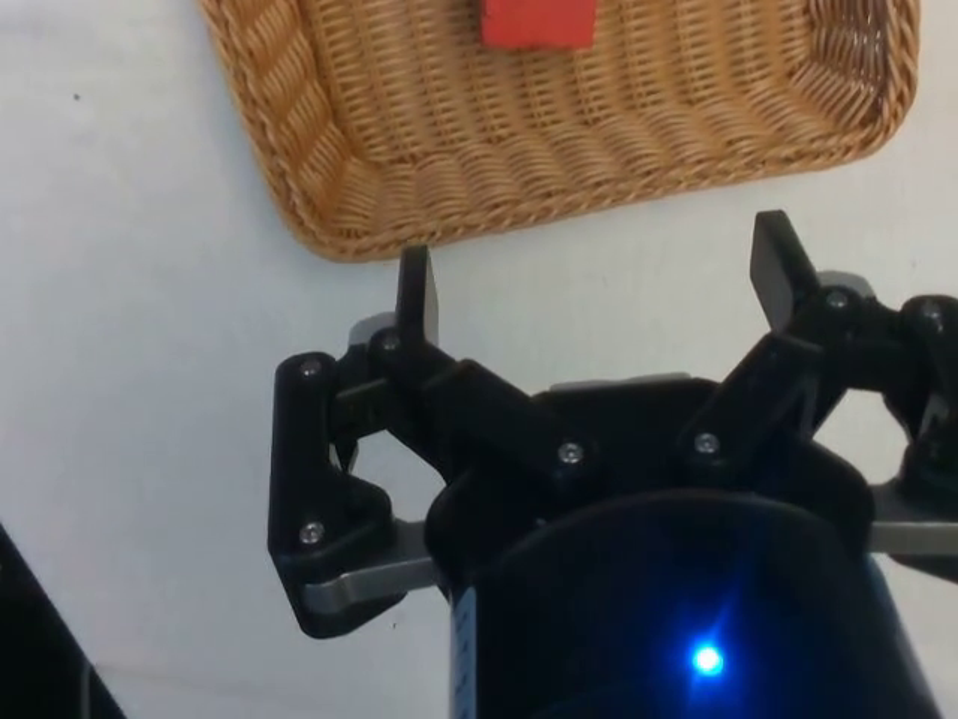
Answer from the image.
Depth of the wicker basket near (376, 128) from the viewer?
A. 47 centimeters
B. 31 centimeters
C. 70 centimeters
A. 47 centimeters
